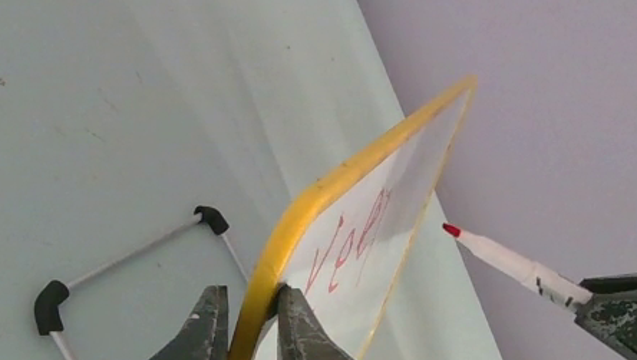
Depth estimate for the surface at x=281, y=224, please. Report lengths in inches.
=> The surface at x=281, y=224 lies at roughly 5.6 inches from the camera.
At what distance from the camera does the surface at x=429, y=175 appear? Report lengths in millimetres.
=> From where the picture was taken, the surface at x=429, y=175 is about 300 millimetres away.
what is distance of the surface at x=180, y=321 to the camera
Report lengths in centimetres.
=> The camera is separated from the surface at x=180, y=321 by 34.4 centimetres.
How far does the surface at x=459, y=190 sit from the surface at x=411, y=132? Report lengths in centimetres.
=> The actual distance between the surface at x=411, y=132 and the surface at x=459, y=190 is close to 60.9 centimetres.
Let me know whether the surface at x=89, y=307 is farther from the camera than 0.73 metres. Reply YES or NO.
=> NO
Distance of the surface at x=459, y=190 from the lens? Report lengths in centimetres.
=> From where the picture was taken, the surface at x=459, y=190 is about 81.9 centimetres away.
